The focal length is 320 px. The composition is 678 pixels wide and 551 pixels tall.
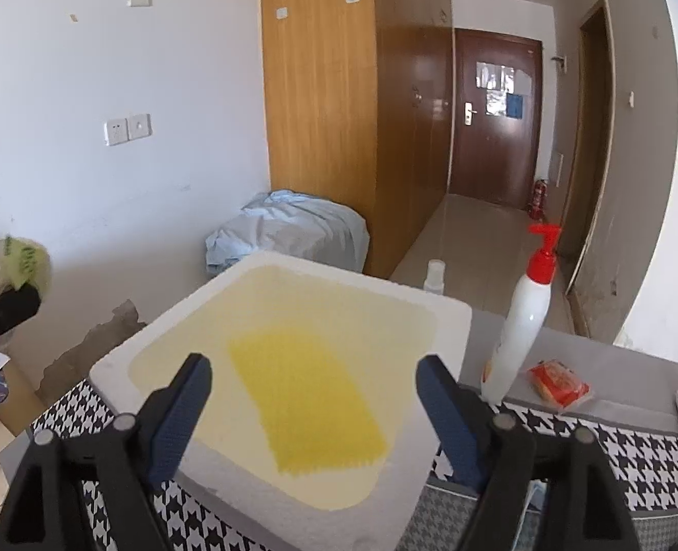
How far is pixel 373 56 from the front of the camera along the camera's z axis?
3.424 ft

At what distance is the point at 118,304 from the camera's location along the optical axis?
3.140 ft

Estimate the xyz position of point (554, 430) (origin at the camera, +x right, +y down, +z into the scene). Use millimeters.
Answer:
(245, 171, 257)

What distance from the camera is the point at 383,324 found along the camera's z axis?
0.210m

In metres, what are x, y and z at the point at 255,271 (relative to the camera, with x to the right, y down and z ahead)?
(-0.064, -0.003, 0.236)

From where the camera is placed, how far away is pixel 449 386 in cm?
8.8

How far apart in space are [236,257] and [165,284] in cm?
32.6

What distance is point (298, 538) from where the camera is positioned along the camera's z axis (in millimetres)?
79

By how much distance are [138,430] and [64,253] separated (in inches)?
41.73

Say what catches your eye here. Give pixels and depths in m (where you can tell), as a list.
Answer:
- small red packet [559, 381]: 0.292 m
- houndstooth cloth [630, 463]
- foam box [149, 351]: 0.156 m

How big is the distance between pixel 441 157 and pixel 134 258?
2.812 m

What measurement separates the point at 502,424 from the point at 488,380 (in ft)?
0.897

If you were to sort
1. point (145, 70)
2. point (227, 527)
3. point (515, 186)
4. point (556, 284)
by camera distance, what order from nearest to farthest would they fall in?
point (227, 527), point (145, 70), point (556, 284), point (515, 186)

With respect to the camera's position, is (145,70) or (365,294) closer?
(365,294)

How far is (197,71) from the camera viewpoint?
962mm

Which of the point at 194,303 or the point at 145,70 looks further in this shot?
the point at 145,70

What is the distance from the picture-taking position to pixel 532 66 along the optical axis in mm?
2349

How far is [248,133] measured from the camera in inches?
52.53
